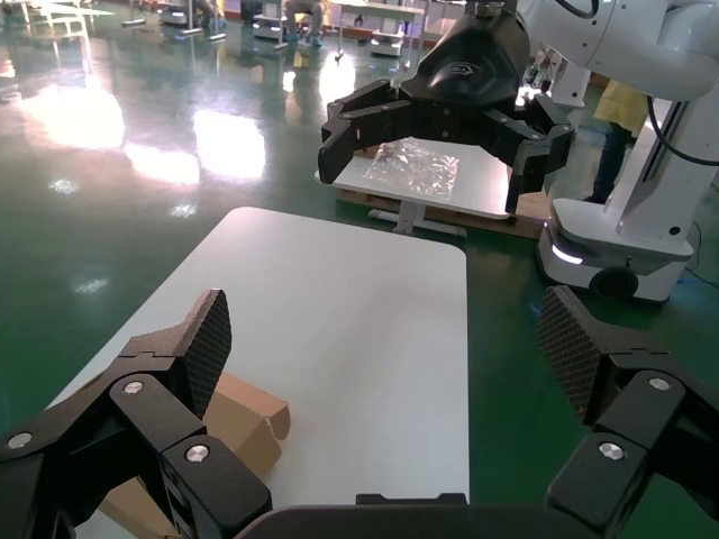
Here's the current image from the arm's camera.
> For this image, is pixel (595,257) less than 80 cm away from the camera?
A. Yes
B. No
B.
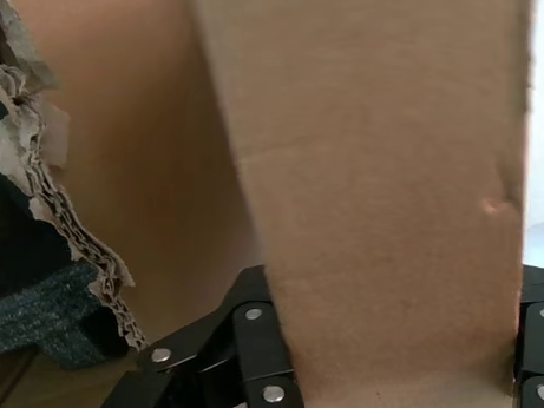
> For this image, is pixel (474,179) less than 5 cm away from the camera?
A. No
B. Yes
A.
